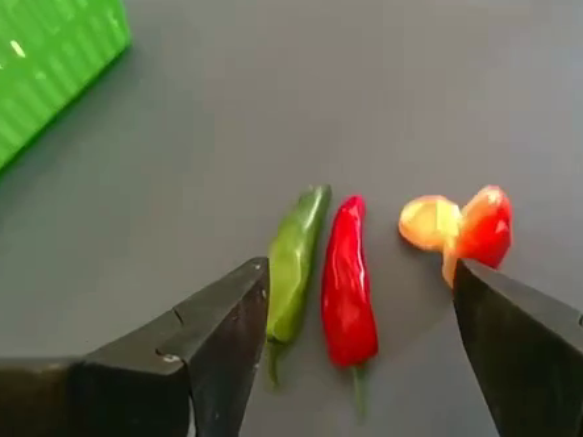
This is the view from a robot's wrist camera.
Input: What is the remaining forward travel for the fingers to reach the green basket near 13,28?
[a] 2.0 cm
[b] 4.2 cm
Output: [b] 4.2 cm
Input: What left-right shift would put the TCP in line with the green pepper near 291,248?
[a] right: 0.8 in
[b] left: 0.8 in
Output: [b] left: 0.8 in
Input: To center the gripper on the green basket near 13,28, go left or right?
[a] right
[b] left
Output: [b] left
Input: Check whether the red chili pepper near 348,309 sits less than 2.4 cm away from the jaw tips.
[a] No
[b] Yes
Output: [b] Yes
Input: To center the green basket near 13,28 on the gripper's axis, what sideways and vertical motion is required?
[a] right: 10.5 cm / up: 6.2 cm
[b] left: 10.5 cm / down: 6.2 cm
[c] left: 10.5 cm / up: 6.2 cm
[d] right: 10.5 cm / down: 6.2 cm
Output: [c] left: 10.5 cm / up: 6.2 cm
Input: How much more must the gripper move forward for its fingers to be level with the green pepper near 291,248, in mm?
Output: 19 mm
